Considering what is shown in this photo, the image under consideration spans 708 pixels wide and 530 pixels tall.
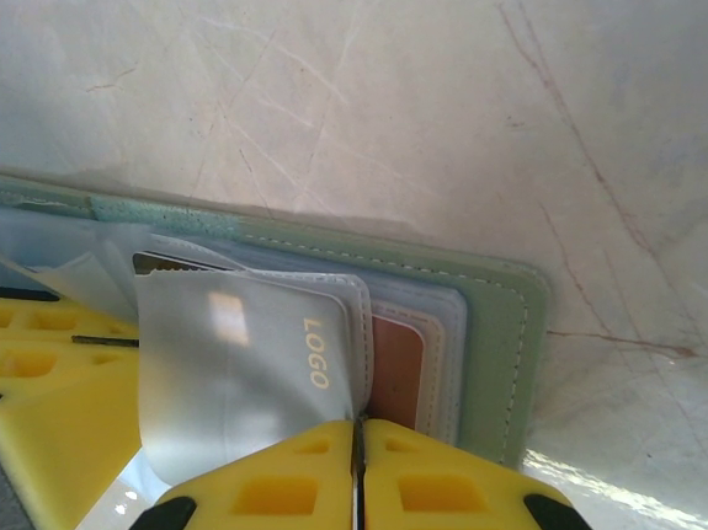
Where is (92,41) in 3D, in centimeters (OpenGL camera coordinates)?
(-5.2, 4.5, -9.5)

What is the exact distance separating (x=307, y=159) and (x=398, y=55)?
0.078 feet

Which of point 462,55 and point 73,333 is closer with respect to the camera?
point 462,55

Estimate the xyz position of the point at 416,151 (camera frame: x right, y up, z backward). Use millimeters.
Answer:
(10, 17, -74)

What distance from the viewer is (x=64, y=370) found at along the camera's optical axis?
98 millimetres

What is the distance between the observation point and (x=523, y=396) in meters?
0.08

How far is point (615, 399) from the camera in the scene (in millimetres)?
77

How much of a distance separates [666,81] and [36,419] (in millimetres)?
112

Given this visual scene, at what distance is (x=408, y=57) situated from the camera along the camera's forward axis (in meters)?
0.07

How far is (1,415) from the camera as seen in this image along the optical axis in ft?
0.27

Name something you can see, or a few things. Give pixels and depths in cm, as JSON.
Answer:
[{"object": "grey credit card marked LOGO", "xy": [238, 358], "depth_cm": 9.8}, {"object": "orange-brown card", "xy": [397, 367], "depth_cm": 8.8}]

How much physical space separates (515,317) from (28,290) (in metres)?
0.12

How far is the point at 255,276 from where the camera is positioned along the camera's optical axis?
0.299 feet

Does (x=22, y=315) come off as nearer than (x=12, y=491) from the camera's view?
No

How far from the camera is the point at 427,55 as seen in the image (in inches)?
2.64

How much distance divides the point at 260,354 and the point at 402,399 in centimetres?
2.9

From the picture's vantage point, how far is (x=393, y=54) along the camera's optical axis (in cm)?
6.9

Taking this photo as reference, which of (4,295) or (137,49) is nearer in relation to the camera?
(137,49)
